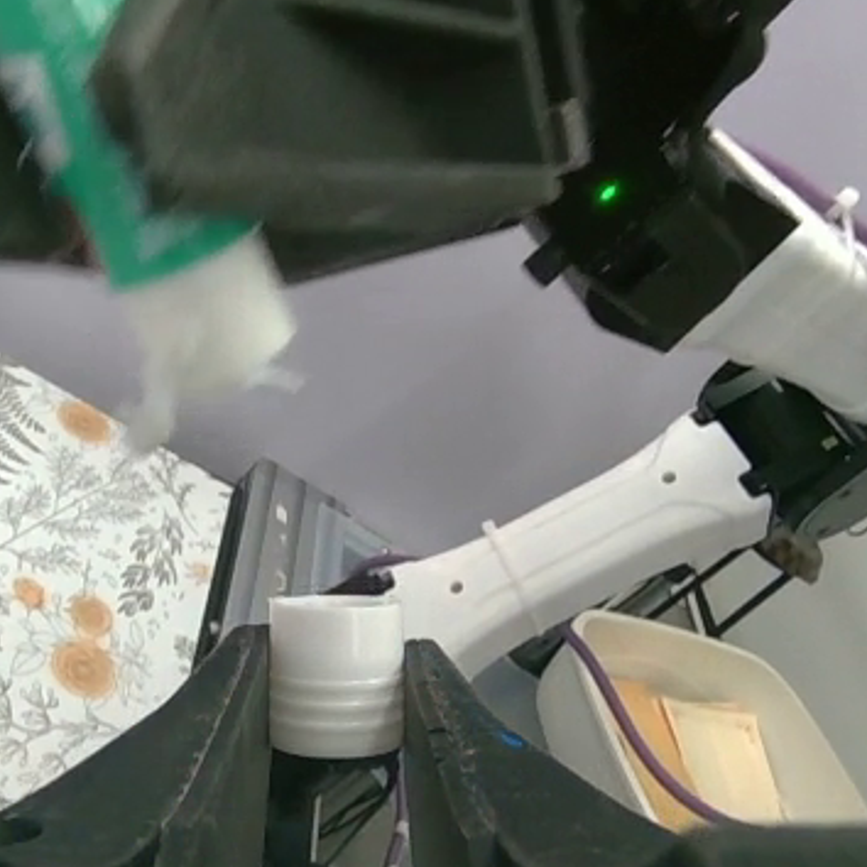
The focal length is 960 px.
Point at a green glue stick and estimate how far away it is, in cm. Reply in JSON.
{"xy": [199, 285], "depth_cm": 10.6}
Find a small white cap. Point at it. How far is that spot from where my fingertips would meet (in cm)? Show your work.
Where the fingertips would meet: at (337, 654), depth ≈ 14.9 cm
Small white cap: at (334, 686), depth ≈ 12.9 cm
Ahead = object depth − fingertip depth = 12.9 − 14.9 = -2.0 cm
Right of the fingertips ≈ 0.0 cm
Down from the fingertips ≈ 0.2 cm
Total distance = √(ahead² + right² + down²) = √((-2.0)² + 0.0² + 0.2²) = 2.0 cm
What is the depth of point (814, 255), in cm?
32.0
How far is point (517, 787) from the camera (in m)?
0.086
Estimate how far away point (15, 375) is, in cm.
68.5
